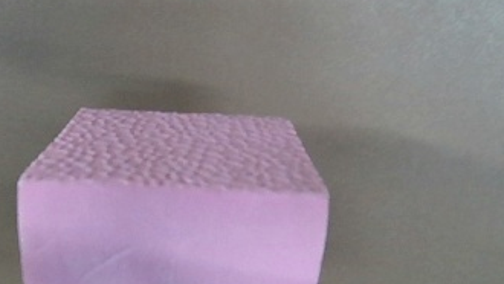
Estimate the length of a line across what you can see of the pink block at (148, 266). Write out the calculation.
Physical span ~ 5.7 cm
Endpoints: (23, 266), (319, 266)
Span in pixels = 319 - 23 = 296 px
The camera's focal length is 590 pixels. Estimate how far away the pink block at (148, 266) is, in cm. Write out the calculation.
Distance from the camera = focal length * physical span / span in pixels = 590 * 5.7 / 296 = 11.4 cm
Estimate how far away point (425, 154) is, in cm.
23.0
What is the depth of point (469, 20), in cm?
22.3
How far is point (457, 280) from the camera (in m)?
0.233
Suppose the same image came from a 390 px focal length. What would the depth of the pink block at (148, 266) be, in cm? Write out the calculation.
Distance from the camera = focal length * physical span / span in pixels = 390 * 5.7 / 296 = 7.5 cm
